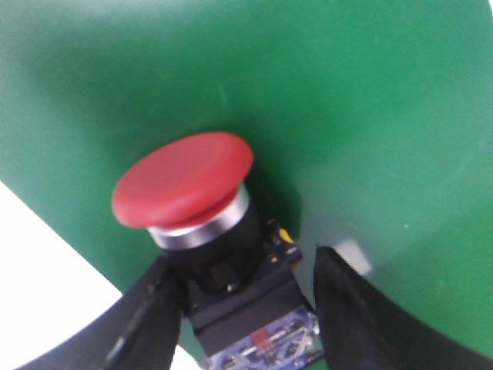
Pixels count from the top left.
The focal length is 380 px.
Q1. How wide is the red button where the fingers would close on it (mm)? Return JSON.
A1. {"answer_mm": 39}

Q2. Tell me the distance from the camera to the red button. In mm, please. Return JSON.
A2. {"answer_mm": 92}

